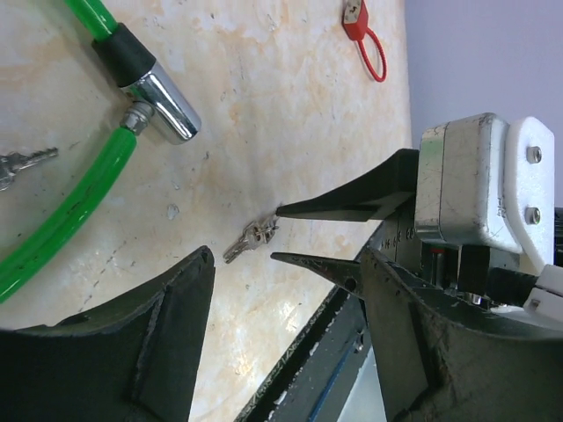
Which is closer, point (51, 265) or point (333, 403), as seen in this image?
point (51, 265)

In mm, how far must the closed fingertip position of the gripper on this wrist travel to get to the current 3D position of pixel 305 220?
180

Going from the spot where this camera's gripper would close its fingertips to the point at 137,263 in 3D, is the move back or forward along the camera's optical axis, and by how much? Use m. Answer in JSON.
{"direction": "forward", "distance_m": 0.028}

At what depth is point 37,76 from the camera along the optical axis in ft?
0.446

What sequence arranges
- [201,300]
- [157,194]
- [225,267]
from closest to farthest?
1. [201,300]
2. [157,194]
3. [225,267]

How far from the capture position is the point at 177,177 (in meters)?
0.197

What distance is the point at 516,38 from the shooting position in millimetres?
576

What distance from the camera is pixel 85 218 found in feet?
0.468

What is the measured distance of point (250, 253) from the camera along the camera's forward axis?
0.258 meters

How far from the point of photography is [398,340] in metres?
0.099

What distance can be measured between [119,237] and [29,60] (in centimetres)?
8.2

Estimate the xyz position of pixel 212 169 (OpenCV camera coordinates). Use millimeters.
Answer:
(-47, -27, 221)

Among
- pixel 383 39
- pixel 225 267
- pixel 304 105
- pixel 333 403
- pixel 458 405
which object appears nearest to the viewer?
pixel 458 405

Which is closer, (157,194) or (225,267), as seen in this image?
(157,194)

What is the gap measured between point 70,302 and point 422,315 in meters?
0.146

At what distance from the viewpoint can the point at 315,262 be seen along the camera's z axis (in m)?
0.219

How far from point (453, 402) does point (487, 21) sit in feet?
2.320

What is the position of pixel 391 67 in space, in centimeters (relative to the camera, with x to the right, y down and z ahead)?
(17.1, -23.3, 55.1)

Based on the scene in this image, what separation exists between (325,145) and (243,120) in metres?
0.132

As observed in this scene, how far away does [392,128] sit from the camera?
56.6 cm

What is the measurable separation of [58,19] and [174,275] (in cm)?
12.1

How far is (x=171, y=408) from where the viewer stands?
97 mm

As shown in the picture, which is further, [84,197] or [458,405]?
[84,197]

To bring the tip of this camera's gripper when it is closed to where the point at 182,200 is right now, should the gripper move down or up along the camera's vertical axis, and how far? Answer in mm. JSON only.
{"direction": "up", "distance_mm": 26}

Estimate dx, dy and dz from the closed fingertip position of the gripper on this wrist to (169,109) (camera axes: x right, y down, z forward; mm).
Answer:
(-58, -69, 19)

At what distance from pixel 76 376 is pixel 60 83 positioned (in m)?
0.134

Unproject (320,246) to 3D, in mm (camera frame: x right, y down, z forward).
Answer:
(36, 36, 357)
